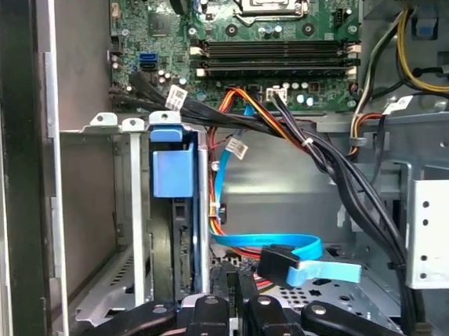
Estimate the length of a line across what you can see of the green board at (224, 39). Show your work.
Real size ≈ 23.3 cm
Edge pixels: (121, 39), (357, 39)
Apparent size = 357 − 121 = 236 px
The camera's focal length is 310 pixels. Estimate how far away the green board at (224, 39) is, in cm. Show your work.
Distance from the camera = focal length × real size / apparent size = 310 × 23.3 / 236 = 30.6 cm
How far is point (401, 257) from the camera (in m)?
0.20
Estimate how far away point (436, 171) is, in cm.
19.7
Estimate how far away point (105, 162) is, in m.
0.30
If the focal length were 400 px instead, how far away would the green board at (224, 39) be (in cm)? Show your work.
Distance from the camera = focal length × real size / apparent size = 400 × 23.3 / 236 = 39.5 cm
